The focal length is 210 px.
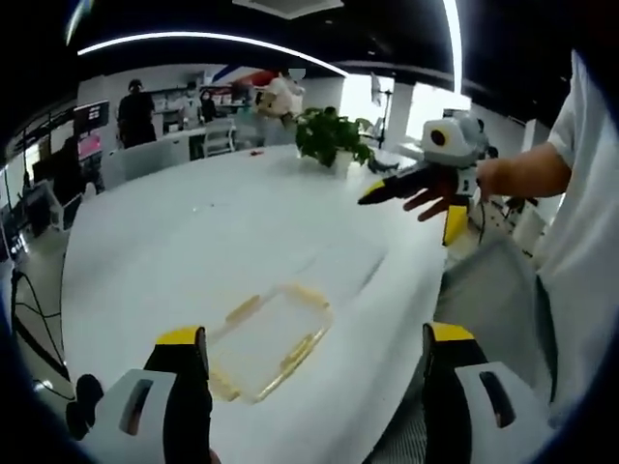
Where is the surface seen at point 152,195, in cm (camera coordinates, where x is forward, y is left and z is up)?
(55.3, 57.6, 13.1)

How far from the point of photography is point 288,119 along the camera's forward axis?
60.73 inches

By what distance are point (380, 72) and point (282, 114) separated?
4911 millimetres

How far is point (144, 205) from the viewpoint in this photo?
49.4 centimetres

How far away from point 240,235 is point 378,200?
0.993 ft

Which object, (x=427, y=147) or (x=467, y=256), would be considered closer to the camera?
(x=427, y=147)

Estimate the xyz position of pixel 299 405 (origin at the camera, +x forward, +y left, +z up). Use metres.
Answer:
(0.172, 0.017, -0.197)

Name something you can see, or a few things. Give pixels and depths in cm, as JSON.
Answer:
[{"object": "potted plant", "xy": [330, 141], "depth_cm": 78.1}, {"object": "container", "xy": [264, 340], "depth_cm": 24.1}, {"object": "white bench", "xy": [193, 242], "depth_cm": 38.8}]

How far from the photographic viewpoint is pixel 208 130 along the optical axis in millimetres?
2340

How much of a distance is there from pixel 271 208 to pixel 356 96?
230.34 inches

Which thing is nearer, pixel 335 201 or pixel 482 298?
pixel 482 298

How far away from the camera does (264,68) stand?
4321mm

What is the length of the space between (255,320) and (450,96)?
6237 mm

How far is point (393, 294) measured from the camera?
1.107 ft

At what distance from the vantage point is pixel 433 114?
162.53 inches

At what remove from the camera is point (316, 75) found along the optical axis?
498.6cm

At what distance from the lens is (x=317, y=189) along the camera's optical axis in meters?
0.706

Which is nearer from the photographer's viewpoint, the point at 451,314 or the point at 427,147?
the point at 427,147
